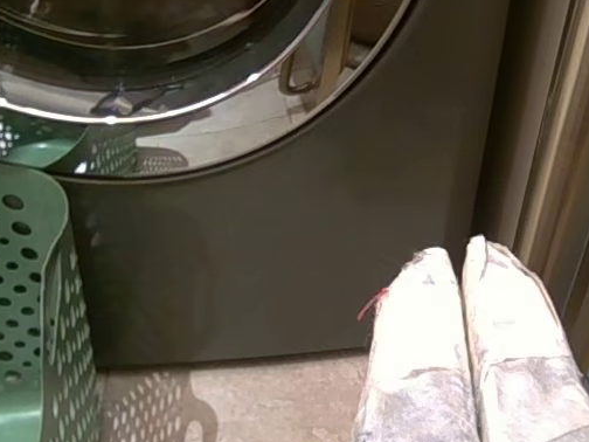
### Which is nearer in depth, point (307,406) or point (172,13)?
point (172,13)

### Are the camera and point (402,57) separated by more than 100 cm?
No.

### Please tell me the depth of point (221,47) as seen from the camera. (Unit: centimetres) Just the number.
64.7

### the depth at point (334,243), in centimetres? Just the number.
78.6

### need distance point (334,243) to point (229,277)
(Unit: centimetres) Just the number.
11.7

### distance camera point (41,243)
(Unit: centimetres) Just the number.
74.8

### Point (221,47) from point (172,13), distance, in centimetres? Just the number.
4.5

